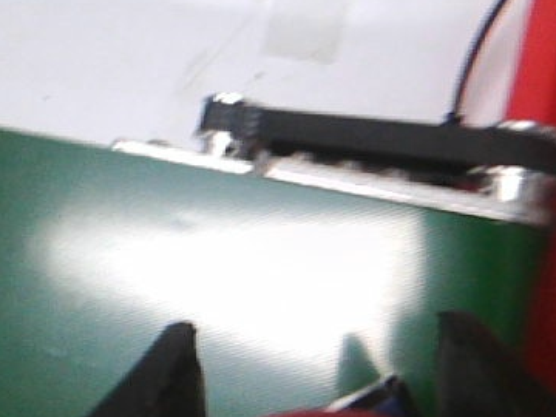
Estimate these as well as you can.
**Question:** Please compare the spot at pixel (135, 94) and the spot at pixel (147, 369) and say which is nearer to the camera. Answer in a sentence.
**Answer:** In the comparison between the spot at pixel (135, 94) and the spot at pixel (147, 369), the closer to the camera is the spot at pixel (147, 369).

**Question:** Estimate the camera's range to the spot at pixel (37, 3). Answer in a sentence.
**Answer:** The photo places the spot at pixel (37, 3) at a depth of 0.322 metres.

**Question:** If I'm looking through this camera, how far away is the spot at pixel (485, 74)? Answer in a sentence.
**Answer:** The distance from the camera to the spot at pixel (485, 74) is 0.268 metres.

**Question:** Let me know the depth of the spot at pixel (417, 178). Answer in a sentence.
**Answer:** From the viewpoint of this photo, the spot at pixel (417, 178) is 0.214 metres away.

